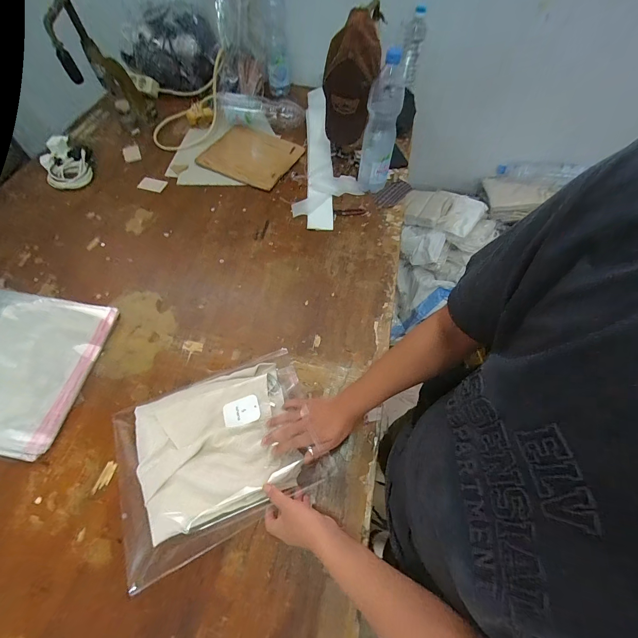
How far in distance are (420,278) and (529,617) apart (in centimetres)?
118.3

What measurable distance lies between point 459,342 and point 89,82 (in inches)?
48.54

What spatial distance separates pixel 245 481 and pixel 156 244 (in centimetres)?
63.9

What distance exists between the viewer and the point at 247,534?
0.51 meters

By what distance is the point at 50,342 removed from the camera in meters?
0.64

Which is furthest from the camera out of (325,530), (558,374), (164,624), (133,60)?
(133,60)

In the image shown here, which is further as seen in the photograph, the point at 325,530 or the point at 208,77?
the point at 208,77

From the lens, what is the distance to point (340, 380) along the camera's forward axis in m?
0.65

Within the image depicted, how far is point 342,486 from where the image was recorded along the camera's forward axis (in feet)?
1.84

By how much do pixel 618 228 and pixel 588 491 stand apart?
165 millimetres

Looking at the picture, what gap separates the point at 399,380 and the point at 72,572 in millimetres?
615

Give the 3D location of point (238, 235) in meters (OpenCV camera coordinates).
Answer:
(-0.223, -0.231, 0.837)

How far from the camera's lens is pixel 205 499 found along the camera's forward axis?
0.52 m

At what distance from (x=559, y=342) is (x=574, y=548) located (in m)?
0.13

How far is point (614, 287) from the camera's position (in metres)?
0.19

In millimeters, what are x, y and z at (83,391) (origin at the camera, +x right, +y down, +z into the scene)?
(-487, 150, 627)

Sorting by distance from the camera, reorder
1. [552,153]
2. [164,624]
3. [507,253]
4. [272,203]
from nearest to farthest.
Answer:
[507,253] → [164,624] → [272,203] → [552,153]

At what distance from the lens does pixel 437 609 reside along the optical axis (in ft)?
1.06

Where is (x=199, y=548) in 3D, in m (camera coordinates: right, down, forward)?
(-0.197, 0.379, 0.500)

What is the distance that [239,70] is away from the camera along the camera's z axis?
1.05 meters

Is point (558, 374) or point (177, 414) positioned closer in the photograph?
point (558, 374)

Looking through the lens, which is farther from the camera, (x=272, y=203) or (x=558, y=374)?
(x=272, y=203)

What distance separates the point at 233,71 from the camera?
3.438ft
